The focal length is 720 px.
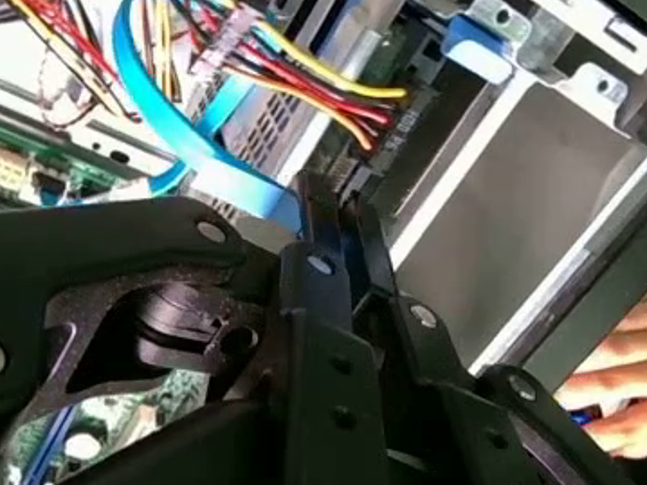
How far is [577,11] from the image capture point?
16.5 centimetres

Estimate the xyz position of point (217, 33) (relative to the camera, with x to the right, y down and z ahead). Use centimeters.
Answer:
(-2.3, -4.4, 15.1)

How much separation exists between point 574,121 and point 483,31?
0.085m

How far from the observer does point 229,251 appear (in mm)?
111

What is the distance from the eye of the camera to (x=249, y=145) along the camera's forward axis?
228mm

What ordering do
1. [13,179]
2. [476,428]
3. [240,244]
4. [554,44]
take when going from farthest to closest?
[13,179] → [554,44] → [240,244] → [476,428]

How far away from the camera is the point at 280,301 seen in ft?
0.352

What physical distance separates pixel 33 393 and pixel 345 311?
55 millimetres

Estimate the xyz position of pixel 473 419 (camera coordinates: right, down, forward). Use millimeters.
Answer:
(20, 24, 96)

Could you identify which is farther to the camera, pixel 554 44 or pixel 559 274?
pixel 559 274

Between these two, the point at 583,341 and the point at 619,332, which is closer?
the point at 583,341

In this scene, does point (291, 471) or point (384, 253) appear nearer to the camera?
point (291, 471)

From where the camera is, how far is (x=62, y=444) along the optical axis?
0.390 metres

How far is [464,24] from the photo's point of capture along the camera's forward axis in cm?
17.3

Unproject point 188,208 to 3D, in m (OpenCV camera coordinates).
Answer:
(-0.022, -0.005, 0.115)

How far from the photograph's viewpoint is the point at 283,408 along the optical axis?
8.3cm

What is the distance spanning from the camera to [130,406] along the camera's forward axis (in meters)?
0.390

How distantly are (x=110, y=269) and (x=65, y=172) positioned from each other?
23.7cm

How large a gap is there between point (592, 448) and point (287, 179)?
0.108 metres

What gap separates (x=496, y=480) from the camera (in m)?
0.086

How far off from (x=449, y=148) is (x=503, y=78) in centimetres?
2.8

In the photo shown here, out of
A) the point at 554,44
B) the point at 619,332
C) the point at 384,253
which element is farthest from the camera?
the point at 619,332

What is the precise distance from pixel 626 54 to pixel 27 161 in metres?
0.236
